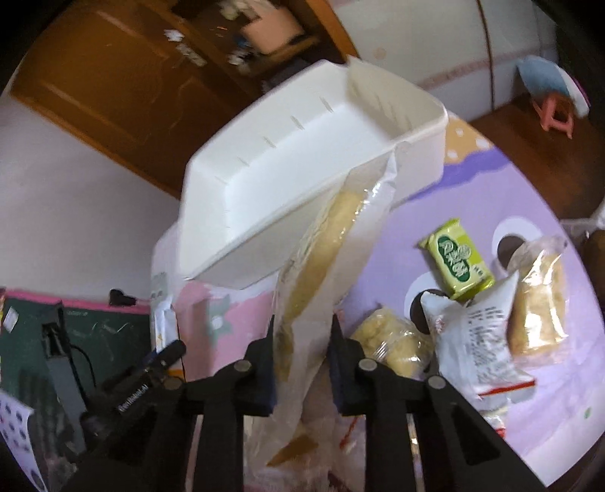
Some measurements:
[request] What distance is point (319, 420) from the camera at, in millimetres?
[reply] 184 millimetres
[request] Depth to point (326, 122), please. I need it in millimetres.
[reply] 329 millimetres
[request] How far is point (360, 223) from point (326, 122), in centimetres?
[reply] 32.3 centimetres
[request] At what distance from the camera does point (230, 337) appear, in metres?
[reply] 0.283 metres
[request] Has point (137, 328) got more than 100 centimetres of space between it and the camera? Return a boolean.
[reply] false
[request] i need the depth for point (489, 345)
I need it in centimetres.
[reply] 9.8 centimetres
